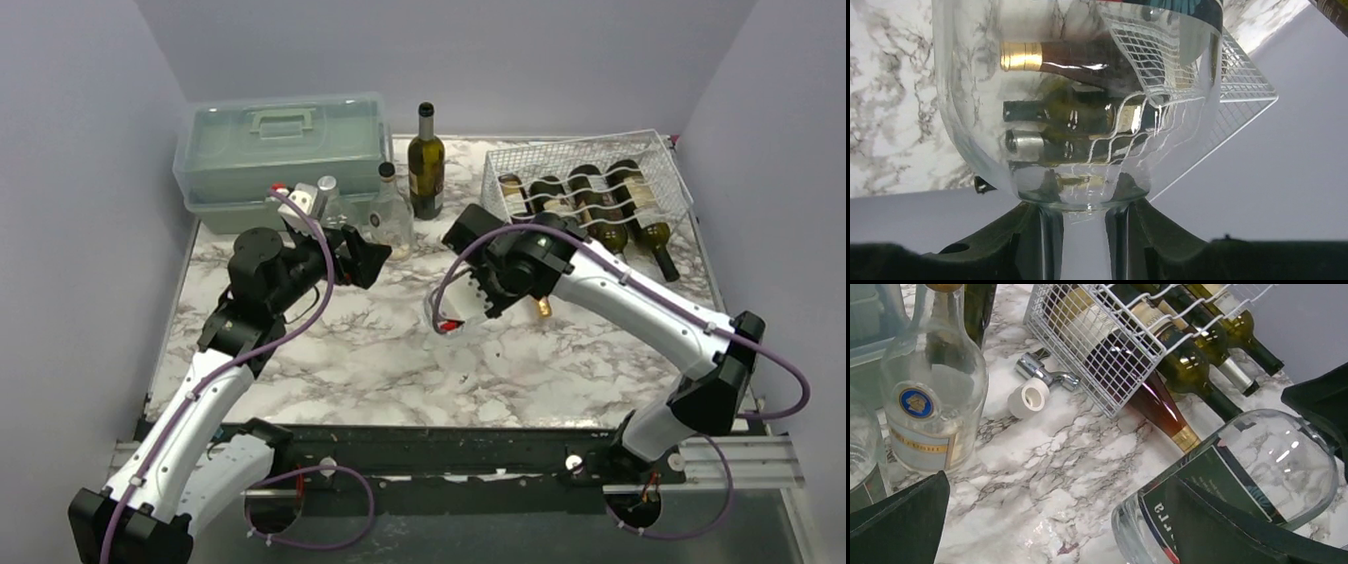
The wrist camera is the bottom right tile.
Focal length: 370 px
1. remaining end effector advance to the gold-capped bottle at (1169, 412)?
0.262 m
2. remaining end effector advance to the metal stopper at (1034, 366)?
0.308 m
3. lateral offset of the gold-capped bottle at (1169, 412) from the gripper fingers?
right 0.136 m
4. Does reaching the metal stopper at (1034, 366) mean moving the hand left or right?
left
